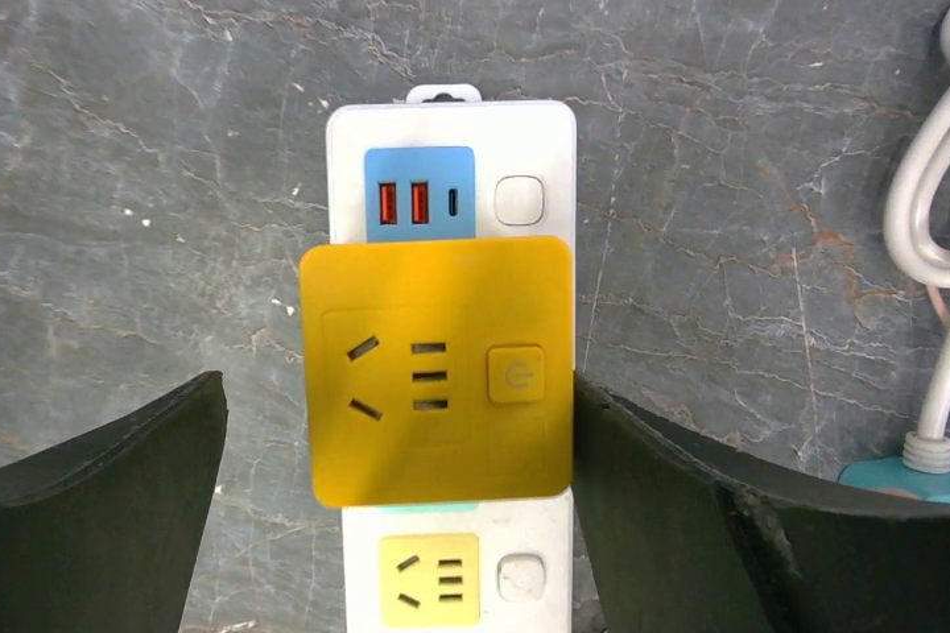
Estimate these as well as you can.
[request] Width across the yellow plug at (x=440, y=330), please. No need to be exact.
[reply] 6 cm
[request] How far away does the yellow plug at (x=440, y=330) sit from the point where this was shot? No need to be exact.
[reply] 12 cm
